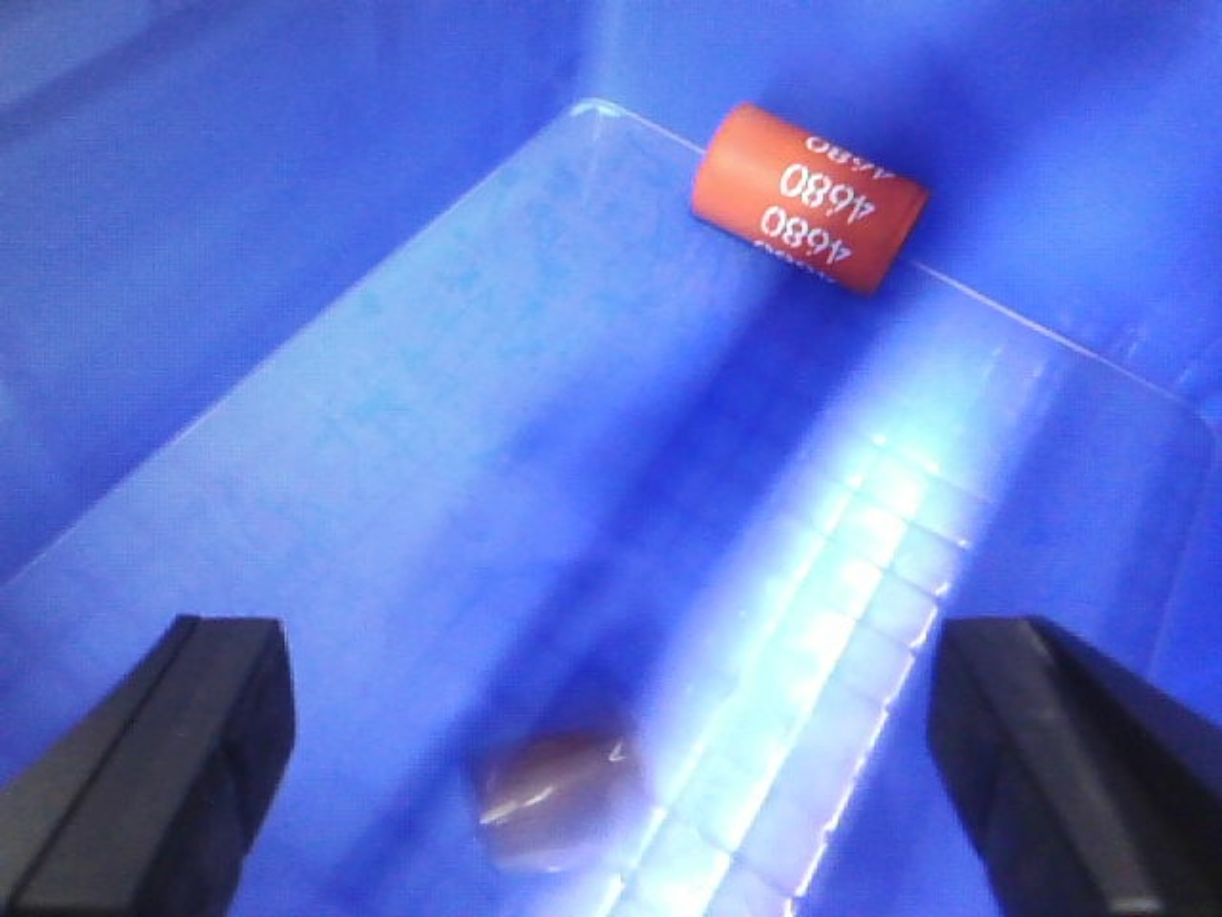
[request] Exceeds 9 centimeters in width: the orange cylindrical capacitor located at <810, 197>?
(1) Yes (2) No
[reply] (2) No
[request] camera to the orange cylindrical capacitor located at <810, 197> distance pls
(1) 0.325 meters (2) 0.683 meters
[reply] (1) 0.325 meters
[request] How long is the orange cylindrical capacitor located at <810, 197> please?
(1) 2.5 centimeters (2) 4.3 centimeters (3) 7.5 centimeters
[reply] (3) 7.5 centimeters
